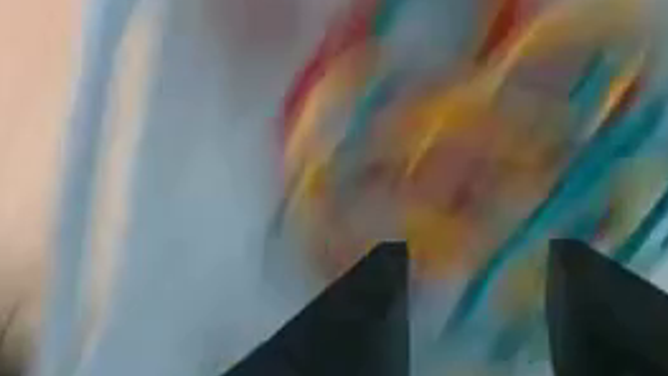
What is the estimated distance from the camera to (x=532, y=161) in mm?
187

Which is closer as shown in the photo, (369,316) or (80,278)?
(369,316)

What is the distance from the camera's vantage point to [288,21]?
17.3 centimetres

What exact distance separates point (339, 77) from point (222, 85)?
25mm

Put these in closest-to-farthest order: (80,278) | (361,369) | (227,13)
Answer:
(361,369), (227,13), (80,278)

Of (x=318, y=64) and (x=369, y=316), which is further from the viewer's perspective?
(x=318, y=64)

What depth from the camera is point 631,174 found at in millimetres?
188

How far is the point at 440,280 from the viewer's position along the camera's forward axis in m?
0.20

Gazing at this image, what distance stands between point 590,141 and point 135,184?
10.3 cm

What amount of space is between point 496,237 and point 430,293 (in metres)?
0.02

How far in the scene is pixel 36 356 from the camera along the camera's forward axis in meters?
0.20

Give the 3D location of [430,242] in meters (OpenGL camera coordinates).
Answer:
(0.023, -0.013, -0.194)

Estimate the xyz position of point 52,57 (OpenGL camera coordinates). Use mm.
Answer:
(-58, 28, -176)

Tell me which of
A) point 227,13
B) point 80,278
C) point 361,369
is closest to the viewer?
point 361,369

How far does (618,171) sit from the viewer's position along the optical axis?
188mm

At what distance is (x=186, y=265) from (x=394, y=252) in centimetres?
9.4

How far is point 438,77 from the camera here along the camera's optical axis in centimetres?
17.8

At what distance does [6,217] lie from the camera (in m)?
0.19

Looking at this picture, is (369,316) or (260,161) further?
(260,161)

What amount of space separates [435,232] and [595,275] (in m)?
0.10

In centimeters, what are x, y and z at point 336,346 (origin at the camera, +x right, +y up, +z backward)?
(0.0, -1.4, -7.5)

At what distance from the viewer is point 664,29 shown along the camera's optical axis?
0.17 meters

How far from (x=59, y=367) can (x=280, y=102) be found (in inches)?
3.19
